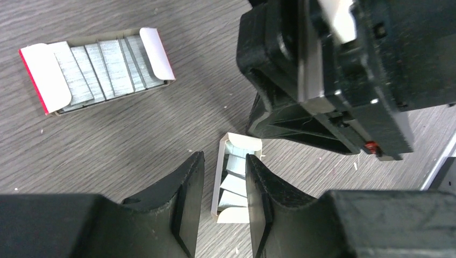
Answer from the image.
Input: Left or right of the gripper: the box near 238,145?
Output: right
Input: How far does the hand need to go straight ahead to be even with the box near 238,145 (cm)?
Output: 1.9 cm
